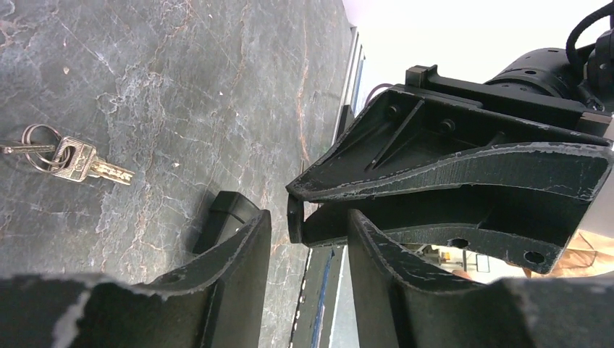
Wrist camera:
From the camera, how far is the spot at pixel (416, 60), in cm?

67.9 cm

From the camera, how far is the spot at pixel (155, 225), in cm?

18.4 cm

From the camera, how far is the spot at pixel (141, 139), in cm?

17.7 cm

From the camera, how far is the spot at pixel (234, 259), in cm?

8.6 cm

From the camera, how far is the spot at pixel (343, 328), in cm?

49.1 cm

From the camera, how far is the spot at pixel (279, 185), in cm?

32.4 cm

